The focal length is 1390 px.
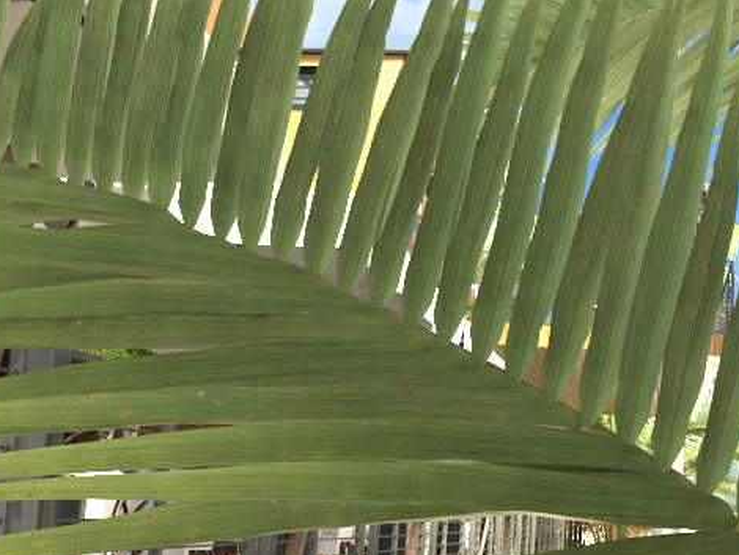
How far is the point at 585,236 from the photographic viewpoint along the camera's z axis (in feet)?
2.01

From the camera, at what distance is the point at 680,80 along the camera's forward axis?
5.30ft

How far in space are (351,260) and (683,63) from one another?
1128mm

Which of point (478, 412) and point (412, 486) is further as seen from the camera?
point (478, 412)

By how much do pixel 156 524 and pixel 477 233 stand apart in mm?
268

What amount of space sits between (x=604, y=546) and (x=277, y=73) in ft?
1.05

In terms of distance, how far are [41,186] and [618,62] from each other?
4.10 ft

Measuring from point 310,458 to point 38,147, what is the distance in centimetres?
33

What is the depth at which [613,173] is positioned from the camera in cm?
65

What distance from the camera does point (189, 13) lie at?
726mm

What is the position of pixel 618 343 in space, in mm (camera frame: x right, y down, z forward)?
(102, 27, 568)

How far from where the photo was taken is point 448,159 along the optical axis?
644mm

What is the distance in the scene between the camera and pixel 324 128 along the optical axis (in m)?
0.68

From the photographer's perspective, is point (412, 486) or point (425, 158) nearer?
point (412, 486)

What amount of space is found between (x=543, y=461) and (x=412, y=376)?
6cm

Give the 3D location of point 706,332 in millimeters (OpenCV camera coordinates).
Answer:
(139, 23, 575)

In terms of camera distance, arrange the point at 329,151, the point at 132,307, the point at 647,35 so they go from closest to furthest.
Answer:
the point at 132,307
the point at 329,151
the point at 647,35

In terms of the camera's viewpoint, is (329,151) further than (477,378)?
Yes

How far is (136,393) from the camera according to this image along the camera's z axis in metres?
0.43

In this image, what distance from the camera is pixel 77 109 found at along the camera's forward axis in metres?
0.70

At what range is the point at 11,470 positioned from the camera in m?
0.36

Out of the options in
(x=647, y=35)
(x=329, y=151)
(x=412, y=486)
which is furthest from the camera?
(x=647, y=35)

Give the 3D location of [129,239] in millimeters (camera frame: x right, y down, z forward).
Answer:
(-93, -15, 540)
